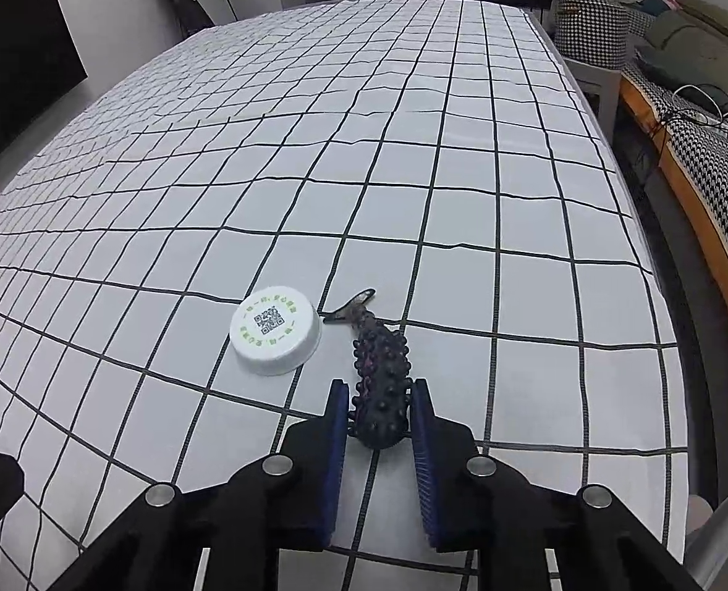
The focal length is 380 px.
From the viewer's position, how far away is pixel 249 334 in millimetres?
154

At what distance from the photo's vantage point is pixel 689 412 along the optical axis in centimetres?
10.8

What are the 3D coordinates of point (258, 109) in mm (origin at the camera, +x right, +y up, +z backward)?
(-101, 177, -321)

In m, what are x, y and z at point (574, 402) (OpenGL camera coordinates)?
(0.082, -0.041, -0.128)

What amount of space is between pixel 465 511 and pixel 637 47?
6.421 feet

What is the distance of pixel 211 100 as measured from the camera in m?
0.366

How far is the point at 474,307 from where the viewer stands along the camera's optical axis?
161 millimetres

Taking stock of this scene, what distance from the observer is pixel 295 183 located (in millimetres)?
232

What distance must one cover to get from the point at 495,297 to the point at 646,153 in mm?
1325

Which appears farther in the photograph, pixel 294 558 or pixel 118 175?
pixel 118 175

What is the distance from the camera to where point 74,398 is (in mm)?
157

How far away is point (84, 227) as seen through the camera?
255 mm

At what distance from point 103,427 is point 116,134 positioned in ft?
1.295

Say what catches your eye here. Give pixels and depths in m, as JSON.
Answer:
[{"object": "white round lid", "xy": [275, 331], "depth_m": 0.153}, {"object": "dark bumpy stalk-like scrap", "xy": [379, 380], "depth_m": 0.127}, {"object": "white grid tablecloth", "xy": [437, 182], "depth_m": 0.216}]

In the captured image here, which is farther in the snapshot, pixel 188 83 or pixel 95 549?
pixel 188 83

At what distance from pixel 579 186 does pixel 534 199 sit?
3.9cm

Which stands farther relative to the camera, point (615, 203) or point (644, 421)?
point (615, 203)

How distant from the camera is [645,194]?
3.499 ft
